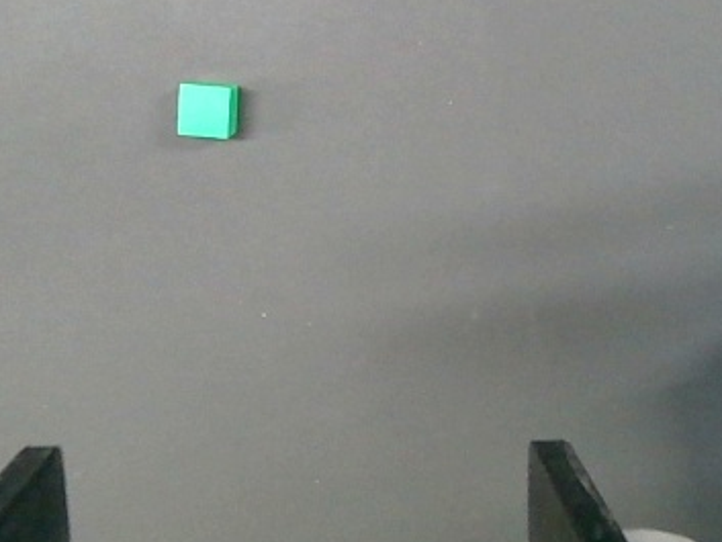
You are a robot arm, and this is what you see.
[INFO] the surface at <305, 52> distance to camera: 21.8 inches
[INFO] camera depth of the surface at <549, 289>: 23.5 inches
[INFO] line length the surface at <549, 538> to the surface at <191, 473>: 21.5 inches
[INFO] viewer distance to the surface at <549, 538>: 5.6 inches
